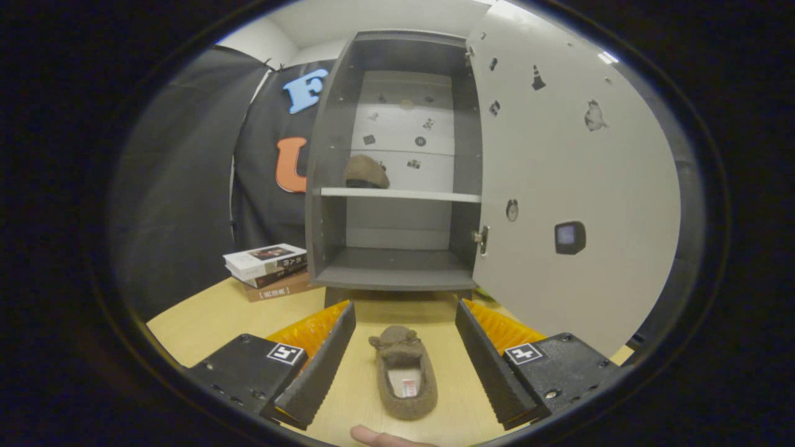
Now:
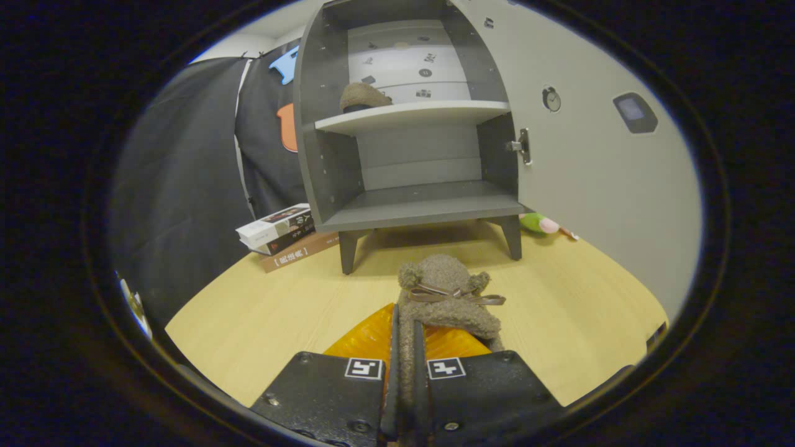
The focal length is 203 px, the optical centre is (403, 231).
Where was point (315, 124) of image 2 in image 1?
[321, 190]
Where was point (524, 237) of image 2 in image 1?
[476, 301]
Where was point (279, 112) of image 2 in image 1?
[280, 143]
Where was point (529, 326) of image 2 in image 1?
[469, 369]
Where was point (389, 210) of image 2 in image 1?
[369, 274]
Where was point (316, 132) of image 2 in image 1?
[321, 197]
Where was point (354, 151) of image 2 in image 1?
[343, 210]
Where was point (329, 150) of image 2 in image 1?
[327, 213]
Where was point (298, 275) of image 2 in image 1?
[280, 312]
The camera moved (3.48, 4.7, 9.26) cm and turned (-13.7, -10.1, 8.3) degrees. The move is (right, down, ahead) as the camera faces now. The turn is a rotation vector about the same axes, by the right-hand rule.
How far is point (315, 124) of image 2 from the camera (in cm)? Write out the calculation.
In image 1: (321, 190)
Lens distortion: too large to triangulate
Estimated depth: about 27.7 cm
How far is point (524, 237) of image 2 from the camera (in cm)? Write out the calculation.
In image 1: (476, 301)
Lens distortion: too large to triangulate
Estimated depth: about 43.8 cm
